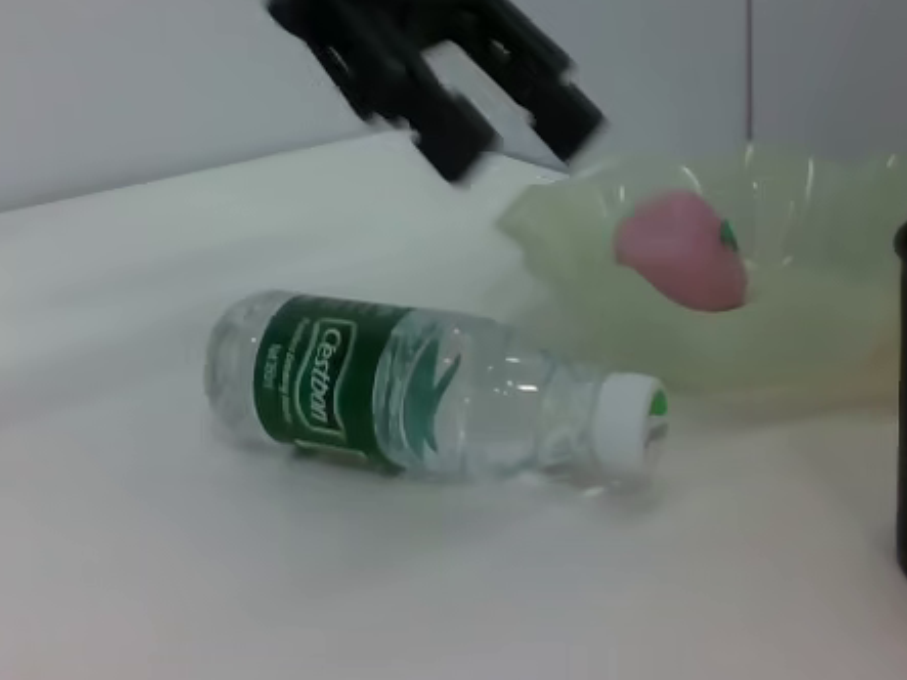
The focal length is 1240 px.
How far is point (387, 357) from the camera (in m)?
0.448
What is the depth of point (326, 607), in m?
0.394
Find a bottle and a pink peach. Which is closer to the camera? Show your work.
Bottle: pixel (406, 390), depth ≈ 44.1 cm
Pink peach: pixel (682, 248), depth ≈ 56.8 cm
Compare the depths: 44.1 < 56.8
Closer: bottle
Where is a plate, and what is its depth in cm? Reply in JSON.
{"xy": [815, 281], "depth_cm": 61.7}
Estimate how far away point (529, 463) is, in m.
0.442
